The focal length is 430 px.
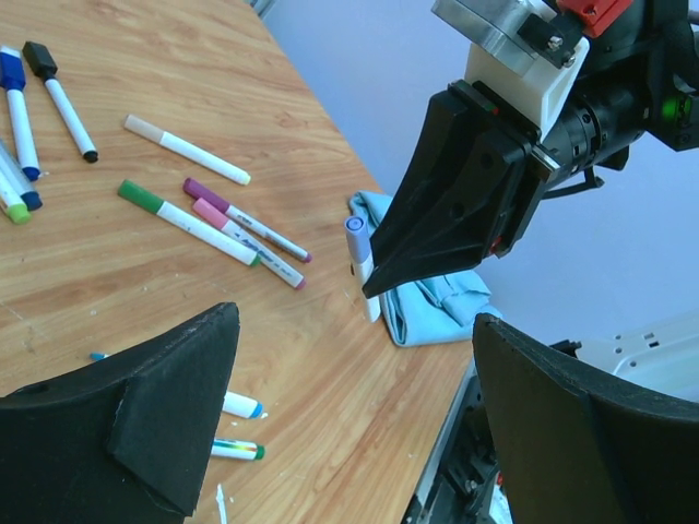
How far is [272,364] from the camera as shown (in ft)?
1.093

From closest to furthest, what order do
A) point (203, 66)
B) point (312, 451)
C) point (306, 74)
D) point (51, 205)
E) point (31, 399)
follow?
point (31, 399) < point (51, 205) < point (312, 451) < point (203, 66) < point (306, 74)

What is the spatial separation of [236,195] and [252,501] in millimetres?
272

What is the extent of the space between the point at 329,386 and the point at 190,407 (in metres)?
0.267

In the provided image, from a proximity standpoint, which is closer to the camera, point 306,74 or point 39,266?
point 39,266

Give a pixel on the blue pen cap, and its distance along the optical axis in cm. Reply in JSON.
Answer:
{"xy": [356, 231], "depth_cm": 22.3}

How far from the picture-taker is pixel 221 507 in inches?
9.58

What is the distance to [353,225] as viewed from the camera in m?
0.225

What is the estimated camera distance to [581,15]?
0.538 feet

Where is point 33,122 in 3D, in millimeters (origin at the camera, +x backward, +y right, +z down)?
(-291, -223, -99)

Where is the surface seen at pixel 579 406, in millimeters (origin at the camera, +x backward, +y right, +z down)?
(-77, 41, 26)

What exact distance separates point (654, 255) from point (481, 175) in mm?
591

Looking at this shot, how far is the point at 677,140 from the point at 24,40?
0.464 m

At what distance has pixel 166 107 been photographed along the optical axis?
0.414 m

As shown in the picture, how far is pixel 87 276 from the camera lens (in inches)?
10.26

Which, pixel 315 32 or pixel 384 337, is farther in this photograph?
pixel 315 32

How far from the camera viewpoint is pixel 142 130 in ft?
1.179

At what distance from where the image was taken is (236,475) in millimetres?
261
